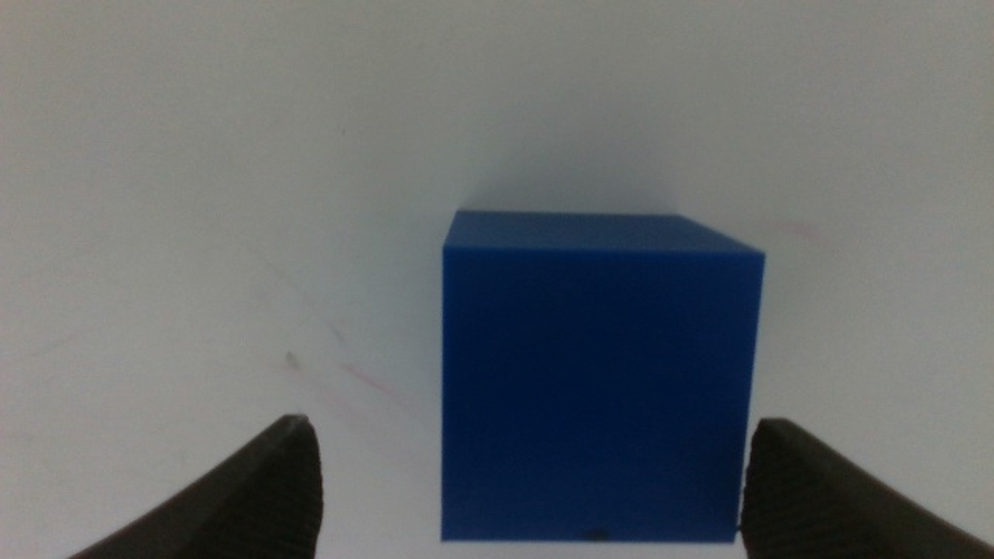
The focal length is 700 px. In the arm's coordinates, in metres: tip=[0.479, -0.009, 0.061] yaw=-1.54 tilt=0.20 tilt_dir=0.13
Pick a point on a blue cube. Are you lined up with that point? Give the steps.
Blue cube: at (601, 303)
Where the gripper would land: (535, 447)
Offset right in the image ≈ 0.011 m
Offset up in the image ≈ 0.027 m
Image right, in the arm's axes = (cos(yaw), sin(yaw)) = (cos(-1.54), sin(-1.54)) = (0.031, -1.000)
Image up, in the arm's axes = (-sin(yaw), cos(yaw)) = (1.000, 0.031)
Move = offset right * image right + offset up * image up = 0.011 * (0.031, -1.000) + 0.027 * (1.000, 0.031) = (0.027, -0.010) m
New position = tip + move = (0.479, -0.009) + (0.027, -0.010) = (0.506, -0.019) m
Length of the move = sqrt(0.027^2 + (-0.010)^2) = 0.029 m
Lined up (within 0.02 m)? 0.029 >= 0.02, so no
